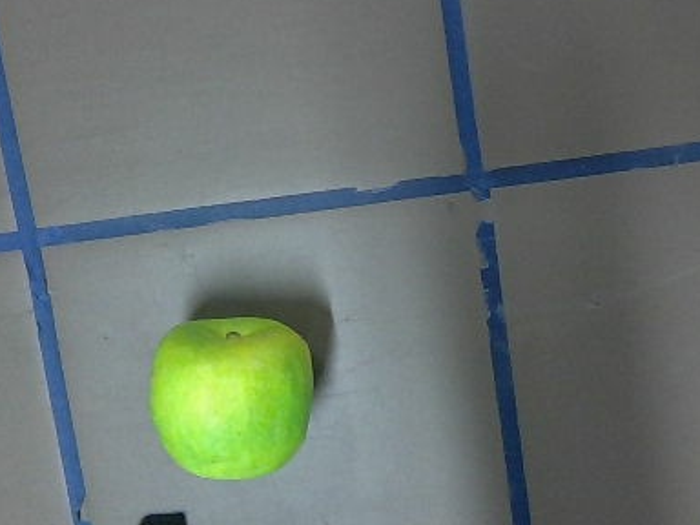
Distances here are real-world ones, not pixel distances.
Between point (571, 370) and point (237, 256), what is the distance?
0.615ft

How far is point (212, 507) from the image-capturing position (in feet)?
1.560

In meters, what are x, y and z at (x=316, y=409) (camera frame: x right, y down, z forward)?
(-0.018, 0.079, 0.462)

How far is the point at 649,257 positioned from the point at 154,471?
291mm

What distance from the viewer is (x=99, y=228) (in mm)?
451

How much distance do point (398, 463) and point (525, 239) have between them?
140 mm

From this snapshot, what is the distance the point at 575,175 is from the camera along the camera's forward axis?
0.432 metres

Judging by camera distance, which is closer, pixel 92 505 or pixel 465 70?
pixel 465 70

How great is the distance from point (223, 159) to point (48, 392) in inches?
6.33

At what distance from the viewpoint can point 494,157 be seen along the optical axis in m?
0.432

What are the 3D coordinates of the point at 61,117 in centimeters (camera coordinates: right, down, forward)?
(-15.0, -7.5, 44.2)

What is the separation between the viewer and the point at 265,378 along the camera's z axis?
0.389 m

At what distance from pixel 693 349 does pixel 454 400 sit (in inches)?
5.07

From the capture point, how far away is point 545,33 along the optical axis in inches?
16.53

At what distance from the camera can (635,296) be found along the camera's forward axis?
44.1cm

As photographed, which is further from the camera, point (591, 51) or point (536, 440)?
point (536, 440)

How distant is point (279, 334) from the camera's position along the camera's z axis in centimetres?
41.2

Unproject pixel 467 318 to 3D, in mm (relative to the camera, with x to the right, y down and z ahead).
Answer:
(62, 29, 448)

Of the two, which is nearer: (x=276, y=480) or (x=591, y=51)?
(x=591, y=51)

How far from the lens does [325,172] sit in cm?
43.9

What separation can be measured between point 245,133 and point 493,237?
14.0 cm
